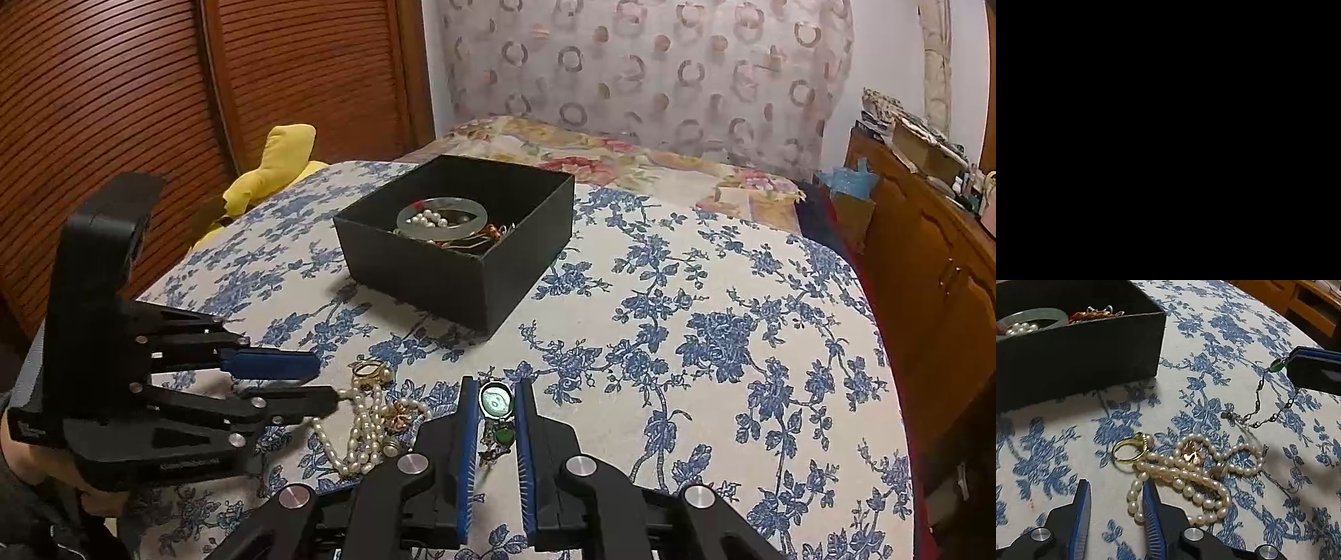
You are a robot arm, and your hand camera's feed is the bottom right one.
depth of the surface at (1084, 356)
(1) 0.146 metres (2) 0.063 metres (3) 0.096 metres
1
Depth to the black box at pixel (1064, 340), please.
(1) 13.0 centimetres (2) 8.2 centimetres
1
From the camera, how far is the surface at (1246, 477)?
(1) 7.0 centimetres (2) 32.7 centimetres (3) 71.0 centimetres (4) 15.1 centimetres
4
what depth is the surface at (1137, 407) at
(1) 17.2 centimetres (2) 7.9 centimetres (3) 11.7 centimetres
1
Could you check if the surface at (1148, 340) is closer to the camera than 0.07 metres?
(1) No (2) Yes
1
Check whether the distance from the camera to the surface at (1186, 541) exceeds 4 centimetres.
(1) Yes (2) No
1
